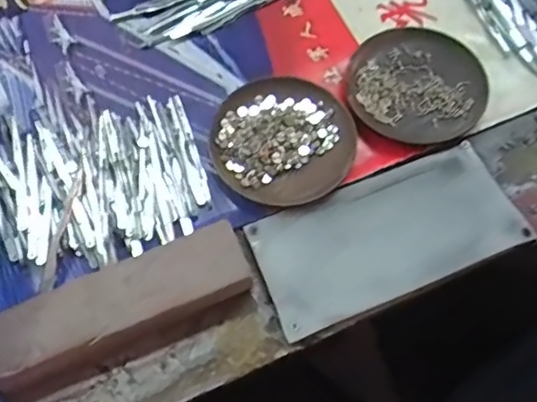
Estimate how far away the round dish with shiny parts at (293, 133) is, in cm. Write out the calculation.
Edge pixels: (209, 141), (356, 141)
True size ≈ 11.9 cm
Size in the image = 356 - 209 = 147 px
Focal length ≈ 570 px
Distance = focal length · true size / size in the image = 570 · 11.9 / 147 = 46.1 cm
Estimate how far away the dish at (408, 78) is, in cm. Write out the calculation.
Edge pixels: (346, 85), (488, 85)
True size ≈ 12.1 cm
Size in the image = 488 - 346 = 142 px
Distance = focal length · true size / size in the image = 570 · 12.1 / 142 = 48.6 cm
